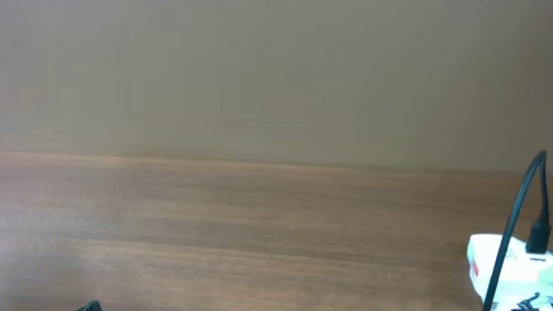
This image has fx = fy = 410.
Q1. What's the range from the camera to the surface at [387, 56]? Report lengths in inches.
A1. That's 22.1 in.

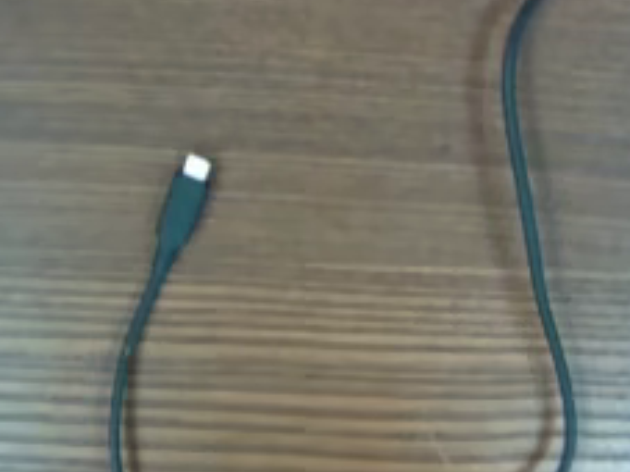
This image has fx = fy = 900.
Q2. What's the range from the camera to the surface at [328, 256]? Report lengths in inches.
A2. That's 12.2 in.

